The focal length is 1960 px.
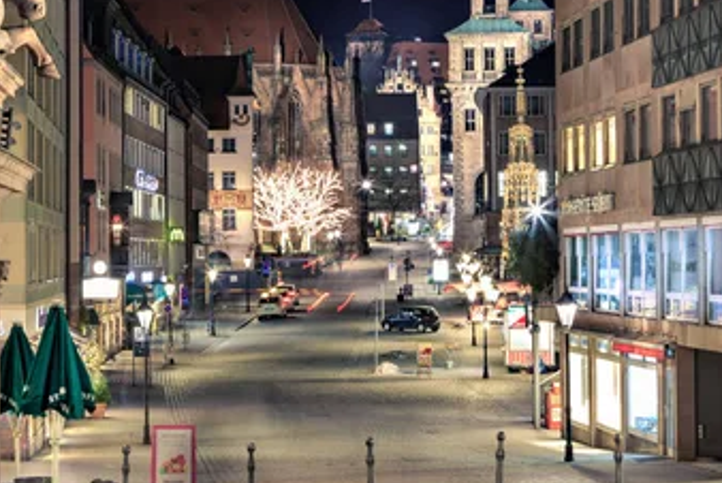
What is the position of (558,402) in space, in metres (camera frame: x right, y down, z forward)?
(4.34, 3.54, 43.21)

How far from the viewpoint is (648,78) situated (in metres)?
40.5

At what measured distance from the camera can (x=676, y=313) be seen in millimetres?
38619

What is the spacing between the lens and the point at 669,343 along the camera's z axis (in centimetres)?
3801

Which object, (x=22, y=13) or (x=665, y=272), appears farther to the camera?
(x=665, y=272)

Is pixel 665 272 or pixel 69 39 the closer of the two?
pixel 665 272

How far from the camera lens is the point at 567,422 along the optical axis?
35.9 m

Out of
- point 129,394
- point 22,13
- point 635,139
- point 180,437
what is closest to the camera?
point 22,13

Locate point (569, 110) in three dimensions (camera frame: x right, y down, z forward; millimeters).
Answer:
(5046, -3183, 47470)

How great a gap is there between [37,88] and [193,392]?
13.1 meters

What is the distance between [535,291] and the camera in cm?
6532

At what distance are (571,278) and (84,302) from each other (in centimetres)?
2008

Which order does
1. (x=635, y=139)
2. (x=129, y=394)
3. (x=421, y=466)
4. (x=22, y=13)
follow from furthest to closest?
(x=129, y=394) > (x=635, y=139) > (x=421, y=466) > (x=22, y=13)

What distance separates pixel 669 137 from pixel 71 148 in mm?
24562

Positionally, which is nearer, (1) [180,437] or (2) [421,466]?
(1) [180,437]

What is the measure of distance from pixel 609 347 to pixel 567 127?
314 inches

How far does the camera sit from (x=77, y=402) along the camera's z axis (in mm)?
22568

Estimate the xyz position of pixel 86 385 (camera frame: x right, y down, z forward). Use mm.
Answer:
(-3203, 1682, 22939)

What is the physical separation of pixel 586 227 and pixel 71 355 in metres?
24.6

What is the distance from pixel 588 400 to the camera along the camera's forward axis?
42.9 meters

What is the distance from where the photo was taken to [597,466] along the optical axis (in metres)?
34.6

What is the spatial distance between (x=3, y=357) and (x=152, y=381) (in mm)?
36366

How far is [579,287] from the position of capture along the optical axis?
154 ft
